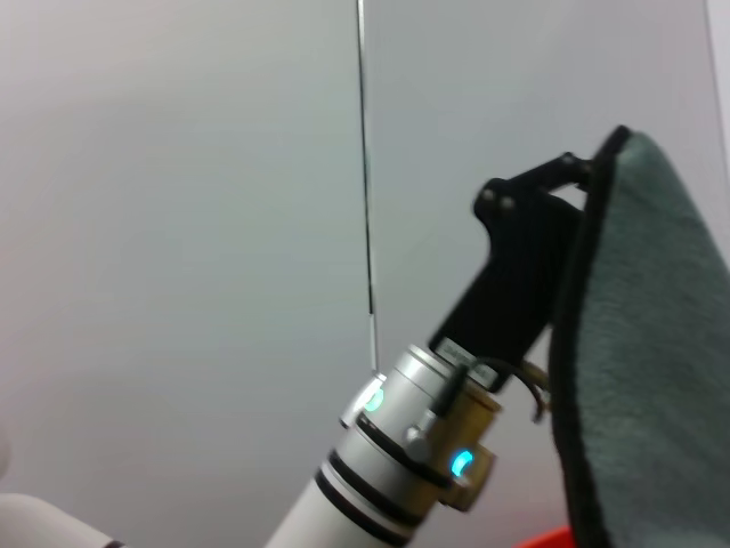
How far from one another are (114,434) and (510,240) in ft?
1.630

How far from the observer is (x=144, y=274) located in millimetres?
718

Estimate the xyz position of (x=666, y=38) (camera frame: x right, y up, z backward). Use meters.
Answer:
(0.340, 0.276, -0.808)

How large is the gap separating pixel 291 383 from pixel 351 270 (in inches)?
5.27

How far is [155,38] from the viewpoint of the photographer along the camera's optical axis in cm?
75.5

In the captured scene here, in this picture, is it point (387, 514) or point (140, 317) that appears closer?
point (387, 514)

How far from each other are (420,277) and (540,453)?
0.220 metres

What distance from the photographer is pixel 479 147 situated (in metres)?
0.767

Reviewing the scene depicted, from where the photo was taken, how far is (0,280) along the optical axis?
70.6 cm

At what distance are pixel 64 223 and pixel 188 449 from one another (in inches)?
10.45

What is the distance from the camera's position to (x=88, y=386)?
2.284 feet

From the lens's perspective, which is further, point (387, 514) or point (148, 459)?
point (148, 459)

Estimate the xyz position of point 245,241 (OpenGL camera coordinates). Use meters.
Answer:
(-0.134, 0.037, -0.731)

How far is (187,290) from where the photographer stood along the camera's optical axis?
0.719 metres

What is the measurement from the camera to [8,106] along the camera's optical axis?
733 mm

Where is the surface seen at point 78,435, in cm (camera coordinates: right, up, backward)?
(-29.1, -15.7, -68.8)

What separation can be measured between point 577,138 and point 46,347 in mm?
606

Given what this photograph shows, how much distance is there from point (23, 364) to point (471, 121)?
20.94 inches

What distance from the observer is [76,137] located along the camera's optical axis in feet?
2.408

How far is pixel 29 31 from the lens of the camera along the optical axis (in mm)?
746

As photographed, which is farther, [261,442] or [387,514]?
[261,442]
